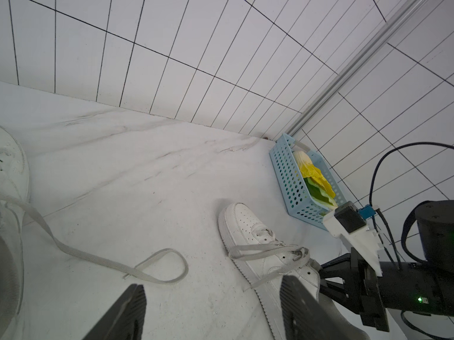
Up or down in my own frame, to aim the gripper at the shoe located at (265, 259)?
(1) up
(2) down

2

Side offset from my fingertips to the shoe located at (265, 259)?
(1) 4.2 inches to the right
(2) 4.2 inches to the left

1

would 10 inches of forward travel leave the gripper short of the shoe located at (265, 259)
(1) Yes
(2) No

2

